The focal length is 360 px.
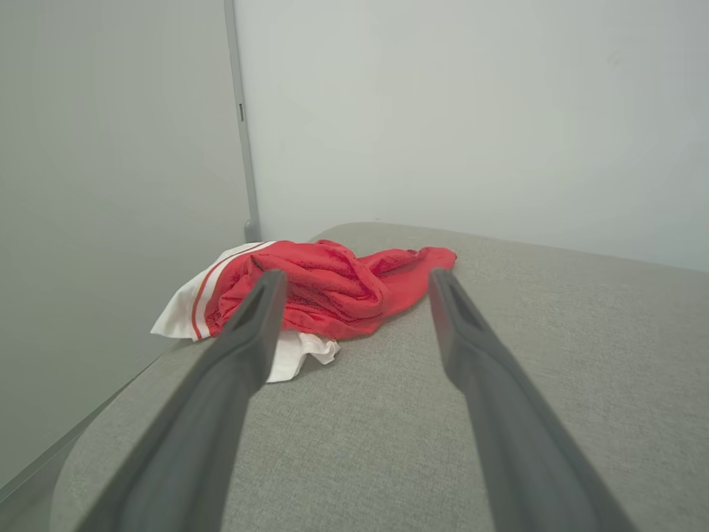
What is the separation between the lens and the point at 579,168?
0.596 metres

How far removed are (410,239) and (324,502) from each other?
14.84 inches

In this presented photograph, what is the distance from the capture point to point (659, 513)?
195mm

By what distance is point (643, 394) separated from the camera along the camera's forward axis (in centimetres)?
25.8

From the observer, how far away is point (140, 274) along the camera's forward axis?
677 mm

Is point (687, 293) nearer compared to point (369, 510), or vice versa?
point (369, 510)

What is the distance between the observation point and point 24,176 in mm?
482

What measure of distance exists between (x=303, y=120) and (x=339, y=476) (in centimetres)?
71.8

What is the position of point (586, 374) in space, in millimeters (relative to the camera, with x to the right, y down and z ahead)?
(184, 86, 279)

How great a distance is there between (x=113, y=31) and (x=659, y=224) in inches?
37.08

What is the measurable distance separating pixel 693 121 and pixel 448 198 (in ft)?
1.313

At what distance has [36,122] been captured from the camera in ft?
1.580

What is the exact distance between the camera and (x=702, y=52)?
46.3 cm

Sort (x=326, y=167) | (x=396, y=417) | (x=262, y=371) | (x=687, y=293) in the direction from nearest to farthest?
(x=262, y=371), (x=396, y=417), (x=687, y=293), (x=326, y=167)

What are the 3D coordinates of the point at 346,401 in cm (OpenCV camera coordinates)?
(-0.7, 10.2, 27.6)

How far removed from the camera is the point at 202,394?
2.70 inches

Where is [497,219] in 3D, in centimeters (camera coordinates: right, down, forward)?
(27.9, -9.1, 69.4)

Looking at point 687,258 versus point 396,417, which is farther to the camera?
point 687,258

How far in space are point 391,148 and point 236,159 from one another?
368mm

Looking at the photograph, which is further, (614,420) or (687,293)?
(687,293)

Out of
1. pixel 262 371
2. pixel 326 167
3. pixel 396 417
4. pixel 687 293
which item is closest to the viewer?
pixel 262 371

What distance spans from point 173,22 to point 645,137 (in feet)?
2.713

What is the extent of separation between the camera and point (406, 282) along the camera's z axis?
1.267 feet
